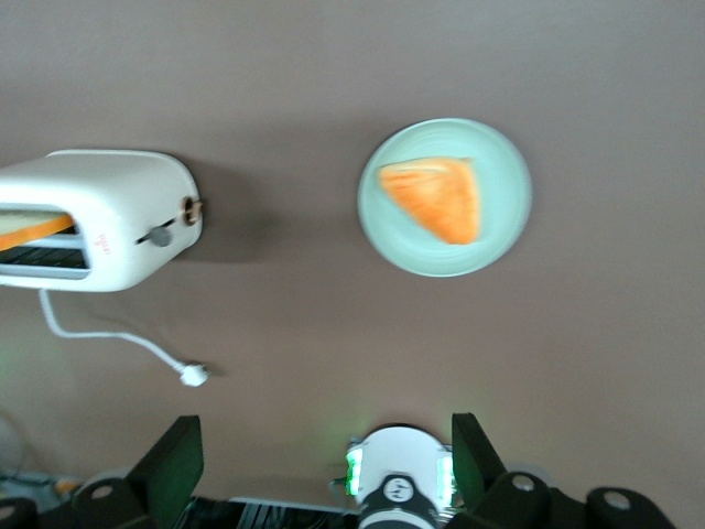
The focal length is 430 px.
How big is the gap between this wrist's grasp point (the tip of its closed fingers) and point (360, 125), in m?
0.423

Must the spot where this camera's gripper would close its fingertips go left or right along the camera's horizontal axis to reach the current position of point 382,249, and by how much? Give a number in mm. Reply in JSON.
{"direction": "right", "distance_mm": 43}

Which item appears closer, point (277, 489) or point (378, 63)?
point (378, 63)

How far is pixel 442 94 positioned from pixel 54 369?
2.694 feet

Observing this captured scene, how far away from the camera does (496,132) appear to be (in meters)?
0.492

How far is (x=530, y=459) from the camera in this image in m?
0.708

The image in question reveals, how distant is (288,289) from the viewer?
630 mm

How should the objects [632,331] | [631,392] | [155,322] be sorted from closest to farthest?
[632,331] → [631,392] → [155,322]

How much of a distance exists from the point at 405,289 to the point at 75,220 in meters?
0.406

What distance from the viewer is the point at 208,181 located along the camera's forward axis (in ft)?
1.882

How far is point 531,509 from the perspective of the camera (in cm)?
8.5

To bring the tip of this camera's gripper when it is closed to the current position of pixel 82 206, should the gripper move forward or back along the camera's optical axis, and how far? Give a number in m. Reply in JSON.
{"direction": "forward", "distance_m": 0.272}

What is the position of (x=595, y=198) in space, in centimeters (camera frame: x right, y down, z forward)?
(28.9, -8.1, 51.3)

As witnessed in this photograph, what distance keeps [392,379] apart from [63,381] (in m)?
0.621

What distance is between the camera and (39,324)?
735 mm

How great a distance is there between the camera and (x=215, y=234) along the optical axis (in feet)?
1.992

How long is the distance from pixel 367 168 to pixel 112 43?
34.5cm

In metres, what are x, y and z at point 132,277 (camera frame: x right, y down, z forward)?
(-0.249, 0.013, 0.468)

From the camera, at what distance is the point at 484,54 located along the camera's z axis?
0.463 metres

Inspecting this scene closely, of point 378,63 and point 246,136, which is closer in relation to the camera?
point 378,63

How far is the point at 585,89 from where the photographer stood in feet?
1.522

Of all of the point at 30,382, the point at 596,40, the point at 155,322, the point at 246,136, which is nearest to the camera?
the point at 596,40

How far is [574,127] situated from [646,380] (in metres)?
0.391

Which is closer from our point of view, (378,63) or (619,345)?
(378,63)

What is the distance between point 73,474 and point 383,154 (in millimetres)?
965

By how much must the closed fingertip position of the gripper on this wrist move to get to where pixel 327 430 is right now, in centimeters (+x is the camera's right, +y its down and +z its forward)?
(-4.3, 23.8, 59.0)

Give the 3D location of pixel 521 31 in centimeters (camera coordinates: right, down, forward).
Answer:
(17.5, -25.0, 44.9)
